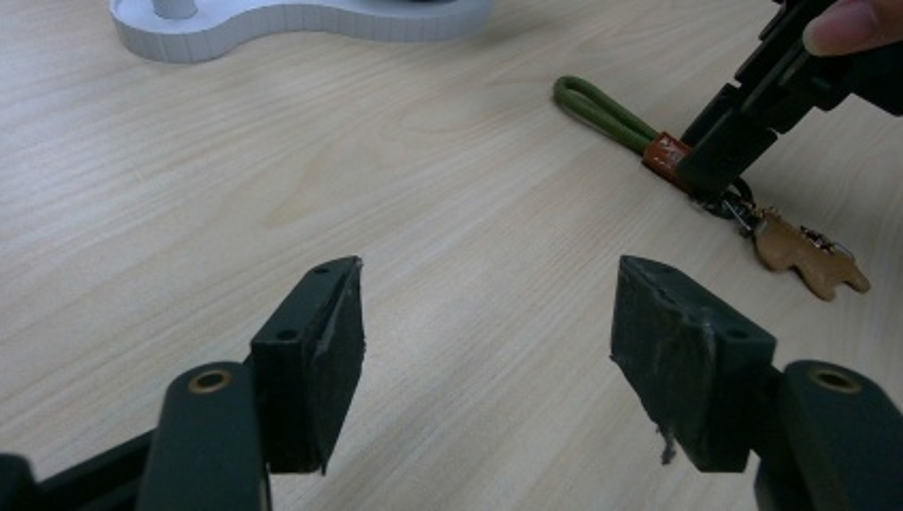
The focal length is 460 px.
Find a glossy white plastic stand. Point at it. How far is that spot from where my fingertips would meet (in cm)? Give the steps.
Where the fingertips would meet: at (490, 286), depth: about 11.4 cm
Glossy white plastic stand: at (173, 30), depth: about 22.5 cm
Ahead = object depth - fingertip depth = 22.5 - 11.4 = 11.1 cm
Right of the fingertips: about -14.6 cm
Down from the fingertips: about -11.8 cm
Total distance = sqrt(ahead^2 + right^2 + down^2) = sqrt(11.1^2 + (-14.6)^2 + (-11.8)^2) = 21.8 cm
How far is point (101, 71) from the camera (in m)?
0.219
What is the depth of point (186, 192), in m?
0.183
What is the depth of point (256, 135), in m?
0.210
